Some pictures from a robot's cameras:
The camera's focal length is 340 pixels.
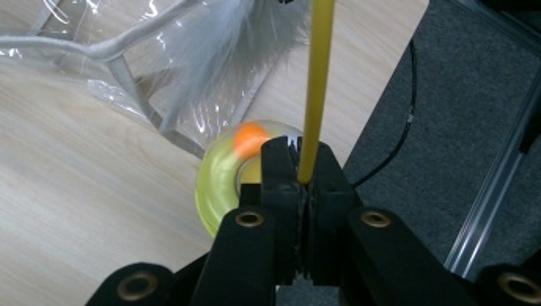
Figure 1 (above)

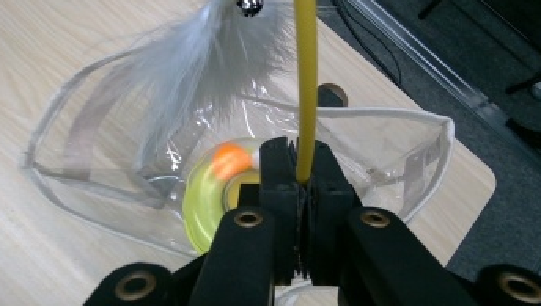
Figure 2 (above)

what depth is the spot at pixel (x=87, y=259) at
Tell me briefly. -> Somewhere near 38.1 cm.
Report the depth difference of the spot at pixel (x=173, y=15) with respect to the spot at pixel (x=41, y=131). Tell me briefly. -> 16.5 cm more distance.
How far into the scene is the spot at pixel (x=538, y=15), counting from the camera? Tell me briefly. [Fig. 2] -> It's about 136.3 cm away.
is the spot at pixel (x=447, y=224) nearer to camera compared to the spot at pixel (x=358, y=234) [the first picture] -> Nope.
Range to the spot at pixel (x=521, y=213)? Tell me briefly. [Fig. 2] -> 118.5 cm or so.
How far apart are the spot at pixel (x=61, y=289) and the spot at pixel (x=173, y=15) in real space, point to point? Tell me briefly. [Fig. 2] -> Approximately 36.0 cm.
